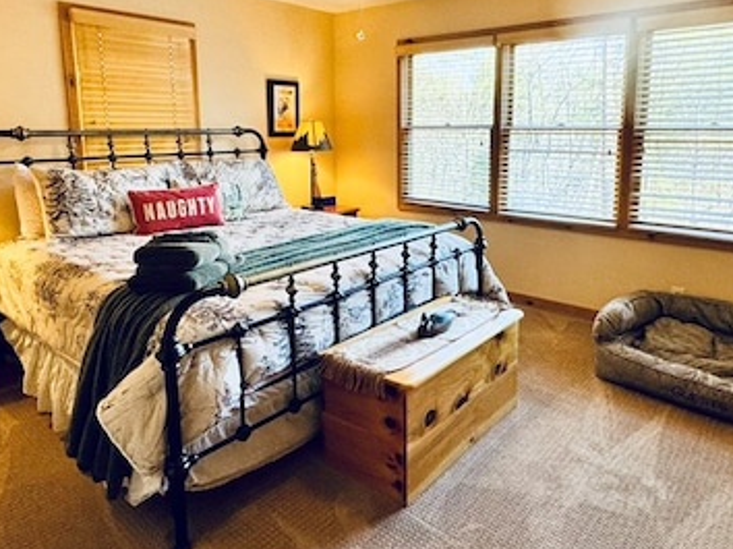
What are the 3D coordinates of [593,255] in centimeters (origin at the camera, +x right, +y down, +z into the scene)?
(162, -15, 379)

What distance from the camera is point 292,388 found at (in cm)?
224

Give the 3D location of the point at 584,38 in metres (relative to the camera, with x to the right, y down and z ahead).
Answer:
(1.50, -1.63, 3.48)

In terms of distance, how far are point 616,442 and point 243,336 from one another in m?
1.74

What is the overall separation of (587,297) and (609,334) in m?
0.89

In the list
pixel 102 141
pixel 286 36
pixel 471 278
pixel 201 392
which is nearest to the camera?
pixel 201 392

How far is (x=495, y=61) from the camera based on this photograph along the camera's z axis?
394cm

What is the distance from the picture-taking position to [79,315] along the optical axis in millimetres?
2318

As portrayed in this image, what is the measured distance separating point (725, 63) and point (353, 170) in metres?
3.18

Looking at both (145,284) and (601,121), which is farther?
(601,121)

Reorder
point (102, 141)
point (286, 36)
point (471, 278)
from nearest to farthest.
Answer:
1. point (471, 278)
2. point (102, 141)
3. point (286, 36)

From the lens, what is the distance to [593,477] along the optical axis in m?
2.29

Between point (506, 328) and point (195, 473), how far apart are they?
1.40 metres

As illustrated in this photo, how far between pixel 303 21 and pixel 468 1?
155 cm

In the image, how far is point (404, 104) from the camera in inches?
181

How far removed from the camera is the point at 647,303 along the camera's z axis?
3305mm

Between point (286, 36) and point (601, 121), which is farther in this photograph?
point (286, 36)

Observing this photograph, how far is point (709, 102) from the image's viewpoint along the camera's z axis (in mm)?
3080

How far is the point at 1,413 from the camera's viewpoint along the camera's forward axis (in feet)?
9.47

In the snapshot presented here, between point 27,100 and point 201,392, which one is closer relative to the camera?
point 201,392

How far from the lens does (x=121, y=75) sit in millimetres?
3648

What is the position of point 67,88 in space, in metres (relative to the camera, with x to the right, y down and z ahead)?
(-1.90, -1.21, 3.45)

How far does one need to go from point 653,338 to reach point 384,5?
3427 mm
